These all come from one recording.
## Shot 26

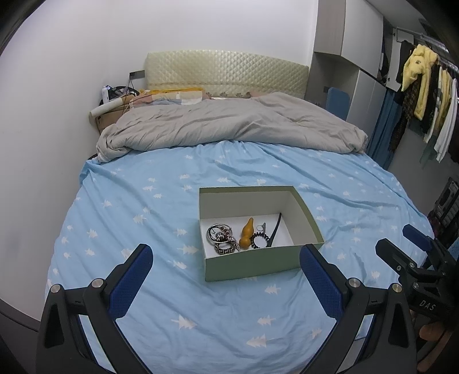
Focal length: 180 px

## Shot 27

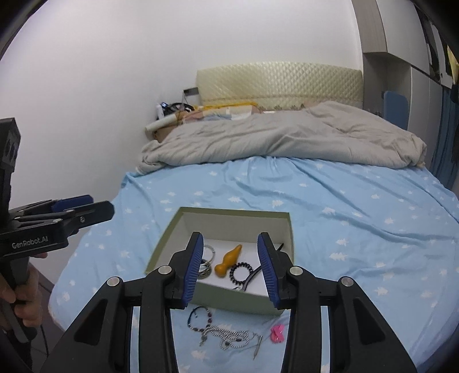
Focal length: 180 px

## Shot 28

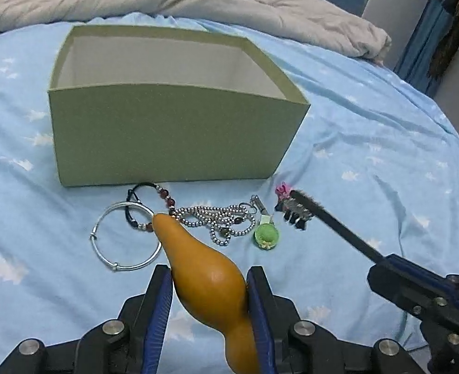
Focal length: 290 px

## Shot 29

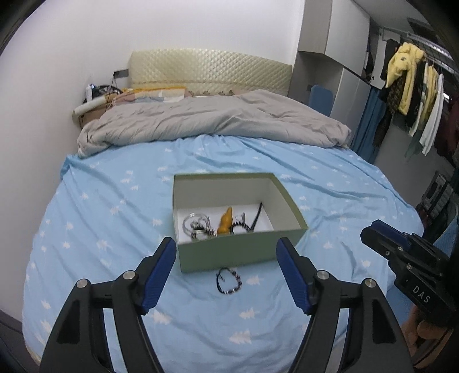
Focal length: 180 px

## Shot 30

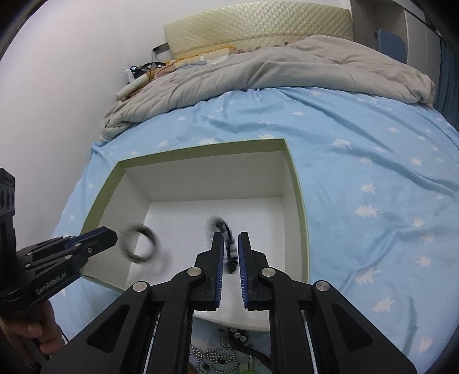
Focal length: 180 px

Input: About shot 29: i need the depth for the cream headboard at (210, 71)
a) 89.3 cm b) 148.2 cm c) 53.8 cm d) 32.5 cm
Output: b
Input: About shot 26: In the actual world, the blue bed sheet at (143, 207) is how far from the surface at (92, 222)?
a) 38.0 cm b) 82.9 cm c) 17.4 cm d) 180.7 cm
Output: c
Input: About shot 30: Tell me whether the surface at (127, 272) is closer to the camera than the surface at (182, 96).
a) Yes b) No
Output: a
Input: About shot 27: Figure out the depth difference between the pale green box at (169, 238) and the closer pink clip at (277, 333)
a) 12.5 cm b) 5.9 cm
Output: a
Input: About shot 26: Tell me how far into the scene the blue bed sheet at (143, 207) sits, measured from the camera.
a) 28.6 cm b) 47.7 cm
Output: b
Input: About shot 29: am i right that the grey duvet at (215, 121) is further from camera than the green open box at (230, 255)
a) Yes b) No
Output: a
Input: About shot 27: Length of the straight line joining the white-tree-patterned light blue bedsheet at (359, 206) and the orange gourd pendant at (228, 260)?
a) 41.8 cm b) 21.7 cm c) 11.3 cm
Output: a
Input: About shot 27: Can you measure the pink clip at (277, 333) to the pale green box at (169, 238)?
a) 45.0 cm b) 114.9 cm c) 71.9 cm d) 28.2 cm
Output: d
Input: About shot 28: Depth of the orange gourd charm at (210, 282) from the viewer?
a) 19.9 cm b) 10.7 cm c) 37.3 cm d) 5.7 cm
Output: b
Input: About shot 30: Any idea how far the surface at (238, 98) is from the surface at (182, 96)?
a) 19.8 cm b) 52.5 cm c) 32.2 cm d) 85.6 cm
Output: a
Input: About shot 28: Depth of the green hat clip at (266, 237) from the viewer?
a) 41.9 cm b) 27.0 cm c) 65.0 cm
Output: b
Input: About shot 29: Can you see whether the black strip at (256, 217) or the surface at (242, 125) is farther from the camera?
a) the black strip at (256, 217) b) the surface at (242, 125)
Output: b
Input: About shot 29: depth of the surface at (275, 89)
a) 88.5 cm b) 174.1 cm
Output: b
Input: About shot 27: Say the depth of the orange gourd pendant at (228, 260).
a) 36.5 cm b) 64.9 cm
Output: a
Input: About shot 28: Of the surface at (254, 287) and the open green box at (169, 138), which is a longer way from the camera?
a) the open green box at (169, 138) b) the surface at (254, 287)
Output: a
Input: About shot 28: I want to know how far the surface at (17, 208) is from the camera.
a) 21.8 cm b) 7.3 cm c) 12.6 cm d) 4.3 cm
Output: a
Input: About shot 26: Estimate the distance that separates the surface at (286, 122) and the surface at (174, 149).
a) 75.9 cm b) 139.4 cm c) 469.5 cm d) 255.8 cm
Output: a
